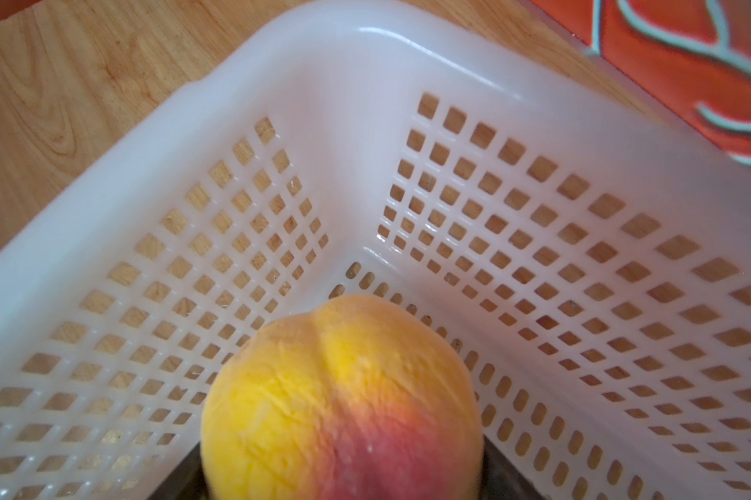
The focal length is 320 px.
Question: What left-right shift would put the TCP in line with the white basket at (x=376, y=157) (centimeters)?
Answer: 1.3 right

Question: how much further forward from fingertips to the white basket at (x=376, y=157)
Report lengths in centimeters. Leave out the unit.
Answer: 8.0

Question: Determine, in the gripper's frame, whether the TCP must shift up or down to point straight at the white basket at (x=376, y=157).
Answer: up

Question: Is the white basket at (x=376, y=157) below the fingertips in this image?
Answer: no

